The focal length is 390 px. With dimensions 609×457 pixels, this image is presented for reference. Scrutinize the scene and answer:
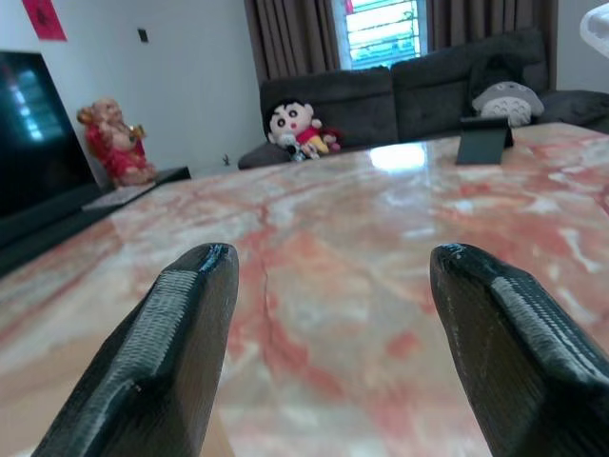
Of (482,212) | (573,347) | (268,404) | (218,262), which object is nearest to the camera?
(573,347)

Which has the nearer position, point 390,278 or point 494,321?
point 494,321

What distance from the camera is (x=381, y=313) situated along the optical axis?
0.285 m

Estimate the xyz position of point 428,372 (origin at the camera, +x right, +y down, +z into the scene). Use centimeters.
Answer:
(7.2, 8.5, 22.5)

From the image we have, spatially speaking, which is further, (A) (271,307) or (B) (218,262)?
(A) (271,307)

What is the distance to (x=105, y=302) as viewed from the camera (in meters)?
0.397

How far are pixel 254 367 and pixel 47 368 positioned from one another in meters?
0.165

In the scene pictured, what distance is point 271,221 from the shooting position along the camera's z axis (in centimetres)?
52.3

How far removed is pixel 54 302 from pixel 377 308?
0.356 m

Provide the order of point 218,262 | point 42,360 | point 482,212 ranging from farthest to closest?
point 482,212
point 42,360
point 218,262

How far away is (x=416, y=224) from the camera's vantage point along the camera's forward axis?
1.378ft

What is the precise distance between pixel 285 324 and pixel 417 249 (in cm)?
14.8

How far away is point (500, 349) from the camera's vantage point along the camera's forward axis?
0.221 feet

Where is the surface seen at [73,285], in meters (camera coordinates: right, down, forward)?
(-0.276, 0.069, 0.460)

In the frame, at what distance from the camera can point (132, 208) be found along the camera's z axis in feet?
2.498

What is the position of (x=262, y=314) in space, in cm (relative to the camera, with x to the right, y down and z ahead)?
(-3.6, 7.1, 31.5)

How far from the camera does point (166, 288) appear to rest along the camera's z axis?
7.0 centimetres

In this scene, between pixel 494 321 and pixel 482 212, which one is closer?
pixel 494 321

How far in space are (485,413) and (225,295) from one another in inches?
2.37

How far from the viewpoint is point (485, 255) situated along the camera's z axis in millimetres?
84

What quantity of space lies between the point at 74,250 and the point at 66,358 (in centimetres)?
33.9

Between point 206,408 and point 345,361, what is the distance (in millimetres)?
183

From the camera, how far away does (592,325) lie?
23.4 centimetres
